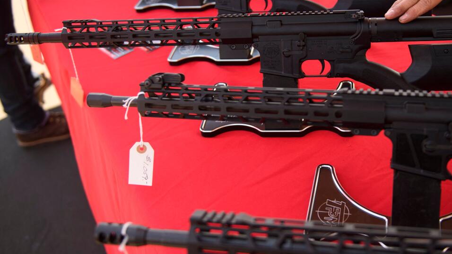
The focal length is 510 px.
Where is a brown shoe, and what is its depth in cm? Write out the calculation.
Position in the image: (46, 131)
Endpoints: (17, 144), (66, 122)
Span in pixels = sqrt((66 - 17)**2 + (144 - 122)**2) = 54 px
Physical span ~ 16.3 cm
Depth = focal length * physical span / span in pixels = 510 * 16.3 / 54 = 153.9 cm
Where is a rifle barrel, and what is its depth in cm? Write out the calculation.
Position in the image: (140, 235)
Endpoints: (94, 232), (187, 239)
Span in pixels = sqrt((187 - 94)**2 + (239 - 232)**2) = 93 px
Physical span ~ 11.4 cm
Depth = focal length * physical span / span in pixels = 510 * 11.4 / 93 = 62.5 cm
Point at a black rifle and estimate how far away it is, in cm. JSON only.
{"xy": [332, 46], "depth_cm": 91.9}
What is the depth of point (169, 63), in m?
1.186
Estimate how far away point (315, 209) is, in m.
0.817
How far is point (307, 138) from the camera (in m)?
0.968
